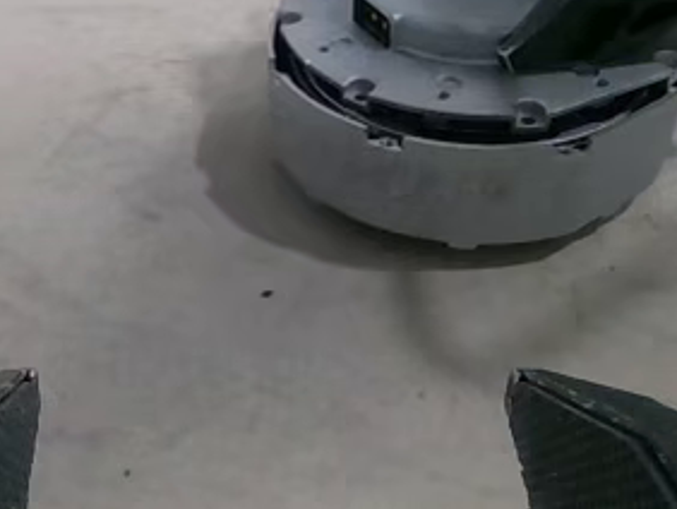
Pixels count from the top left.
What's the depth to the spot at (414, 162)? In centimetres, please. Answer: 19.0 centimetres
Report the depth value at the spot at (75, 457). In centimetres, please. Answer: 16.2 centimetres
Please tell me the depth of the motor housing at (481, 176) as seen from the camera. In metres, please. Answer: 0.190 metres
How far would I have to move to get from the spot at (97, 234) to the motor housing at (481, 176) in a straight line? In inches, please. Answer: 3.3 inches
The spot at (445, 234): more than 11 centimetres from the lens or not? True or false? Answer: True
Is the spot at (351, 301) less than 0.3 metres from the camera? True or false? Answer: True
